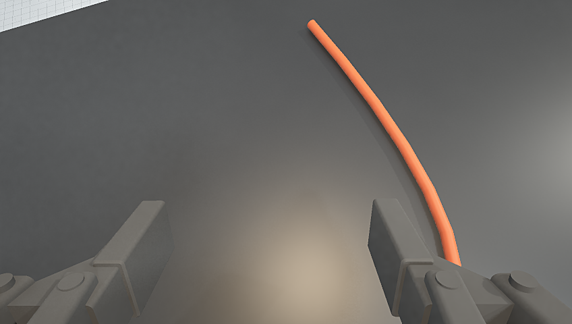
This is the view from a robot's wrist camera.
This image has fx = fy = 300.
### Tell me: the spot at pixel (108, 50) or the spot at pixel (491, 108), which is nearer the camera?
the spot at pixel (491, 108)

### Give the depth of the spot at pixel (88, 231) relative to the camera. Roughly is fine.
14 cm

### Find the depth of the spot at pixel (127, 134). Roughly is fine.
15 cm

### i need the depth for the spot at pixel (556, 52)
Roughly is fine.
15 cm

